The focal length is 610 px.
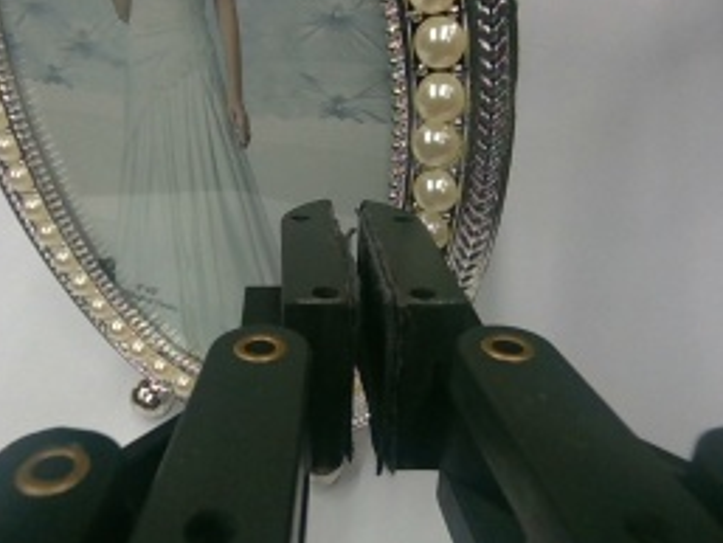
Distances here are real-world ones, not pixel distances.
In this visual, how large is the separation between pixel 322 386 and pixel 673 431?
0.11 m

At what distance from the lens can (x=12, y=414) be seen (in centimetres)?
18.7

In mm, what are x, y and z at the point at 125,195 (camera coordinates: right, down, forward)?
(-58, -18, 144)

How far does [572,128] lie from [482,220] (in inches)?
4.82

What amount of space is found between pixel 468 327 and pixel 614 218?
0.432 feet

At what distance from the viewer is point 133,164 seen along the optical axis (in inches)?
5.56

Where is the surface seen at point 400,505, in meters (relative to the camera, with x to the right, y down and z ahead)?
(0.010, 0.060, 0.157)

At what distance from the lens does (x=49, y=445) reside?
6.1 cm

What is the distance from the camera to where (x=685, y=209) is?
0.639 feet

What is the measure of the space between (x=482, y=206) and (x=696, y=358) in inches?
3.54

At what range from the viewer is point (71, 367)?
195 millimetres

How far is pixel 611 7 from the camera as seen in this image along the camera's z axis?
0.26m

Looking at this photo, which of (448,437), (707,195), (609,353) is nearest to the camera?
(448,437)

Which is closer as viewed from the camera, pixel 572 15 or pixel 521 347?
pixel 521 347

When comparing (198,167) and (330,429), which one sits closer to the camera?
(330,429)

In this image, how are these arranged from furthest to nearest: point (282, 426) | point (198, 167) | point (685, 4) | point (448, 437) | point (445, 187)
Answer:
point (685, 4) > point (198, 167) > point (445, 187) > point (448, 437) > point (282, 426)

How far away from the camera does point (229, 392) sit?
0.223 feet

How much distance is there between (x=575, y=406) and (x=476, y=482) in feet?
0.06

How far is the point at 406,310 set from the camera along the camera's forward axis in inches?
3.20

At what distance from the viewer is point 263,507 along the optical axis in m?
0.05

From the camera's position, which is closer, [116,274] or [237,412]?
[237,412]

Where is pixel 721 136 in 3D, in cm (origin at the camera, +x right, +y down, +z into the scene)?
(11.6, -4.4, 20.9)

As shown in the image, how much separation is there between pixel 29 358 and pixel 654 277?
7.88 inches
